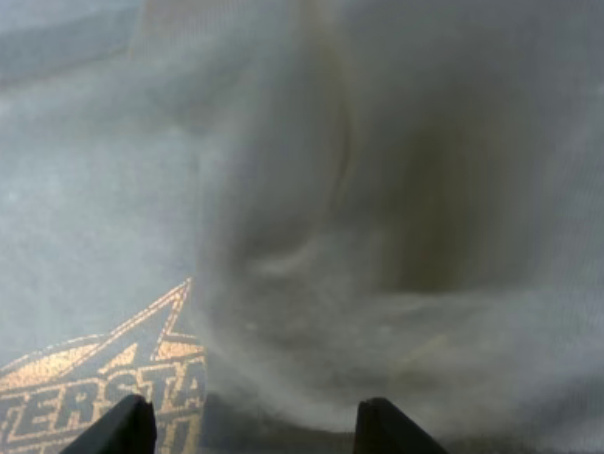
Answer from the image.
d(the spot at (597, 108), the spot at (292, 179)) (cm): 6.6
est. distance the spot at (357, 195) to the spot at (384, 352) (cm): 4.1
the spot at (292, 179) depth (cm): 12.3
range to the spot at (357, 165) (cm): 12.0
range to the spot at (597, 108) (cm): 11.1
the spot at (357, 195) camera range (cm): 12.2
